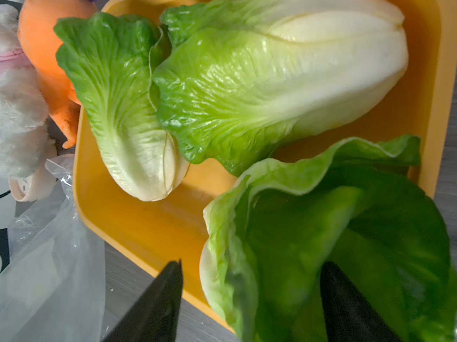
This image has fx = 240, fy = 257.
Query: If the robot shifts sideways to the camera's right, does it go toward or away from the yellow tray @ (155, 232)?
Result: away from
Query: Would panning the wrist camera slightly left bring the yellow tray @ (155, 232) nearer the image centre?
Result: yes
